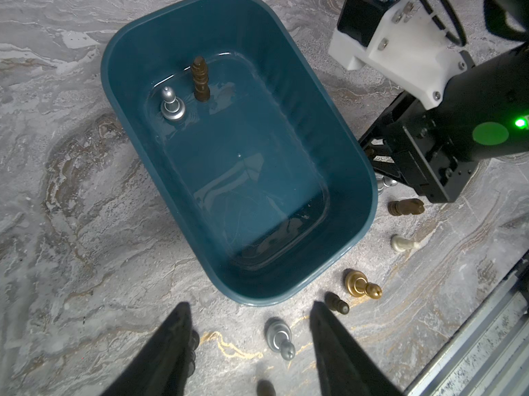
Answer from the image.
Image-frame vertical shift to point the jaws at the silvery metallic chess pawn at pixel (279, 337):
Down.
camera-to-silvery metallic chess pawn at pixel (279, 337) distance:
215 millimetres.
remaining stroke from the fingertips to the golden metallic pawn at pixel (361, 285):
104 millimetres.
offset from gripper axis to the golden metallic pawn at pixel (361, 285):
Right: 110 millimetres, then down: 101 millimetres.
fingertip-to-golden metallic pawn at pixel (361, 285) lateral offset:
Right: 110 millimetres.
